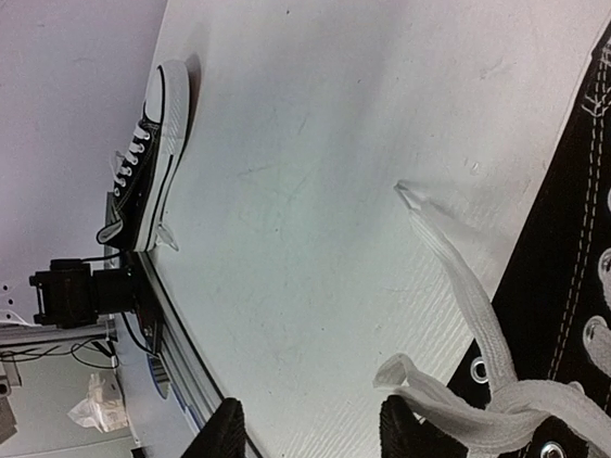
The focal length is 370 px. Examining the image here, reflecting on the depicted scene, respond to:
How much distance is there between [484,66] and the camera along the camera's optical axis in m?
0.130

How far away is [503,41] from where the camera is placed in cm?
12.2

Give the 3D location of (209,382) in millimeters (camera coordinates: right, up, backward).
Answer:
(-96, -153, -345)

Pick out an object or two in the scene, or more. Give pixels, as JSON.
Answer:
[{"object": "loose lace", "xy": [452, 270]}]

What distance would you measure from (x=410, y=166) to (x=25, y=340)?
0.800 metres

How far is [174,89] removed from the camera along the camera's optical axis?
1.070 feet

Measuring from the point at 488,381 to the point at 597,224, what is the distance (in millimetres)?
56

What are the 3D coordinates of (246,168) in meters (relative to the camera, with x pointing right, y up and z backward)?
(-0.044, 0.045, -0.274)

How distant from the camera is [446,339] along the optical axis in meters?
0.151

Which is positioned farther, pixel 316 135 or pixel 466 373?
pixel 316 135

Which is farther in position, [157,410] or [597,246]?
[157,410]

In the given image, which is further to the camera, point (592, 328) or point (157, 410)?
point (157, 410)

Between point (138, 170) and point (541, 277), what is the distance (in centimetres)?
38.8

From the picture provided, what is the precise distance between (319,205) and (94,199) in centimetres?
51.4

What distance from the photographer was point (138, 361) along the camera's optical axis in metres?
0.578

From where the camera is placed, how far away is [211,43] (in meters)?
0.324

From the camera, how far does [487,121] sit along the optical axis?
0.432 feet

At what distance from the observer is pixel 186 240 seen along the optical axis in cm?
37.8
